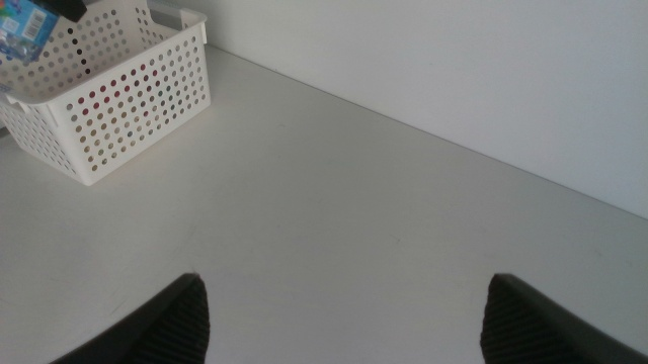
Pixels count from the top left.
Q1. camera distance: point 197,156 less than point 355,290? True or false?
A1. False.

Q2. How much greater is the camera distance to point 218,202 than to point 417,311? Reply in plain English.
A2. The depth of point 218,202 exceeds that of point 417,311 by 116 mm.

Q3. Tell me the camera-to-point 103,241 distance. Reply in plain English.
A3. The range from the camera to point 103,241 is 552 mm.

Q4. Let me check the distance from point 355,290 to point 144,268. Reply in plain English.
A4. A string stretched from point 355,290 to point 144,268 would measure 241 mm.

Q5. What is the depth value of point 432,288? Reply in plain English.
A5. Point 432,288 sits 501 mm from the camera.

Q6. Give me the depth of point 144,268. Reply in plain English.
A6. Seen from the camera, point 144,268 lies at a depth of 522 mm.

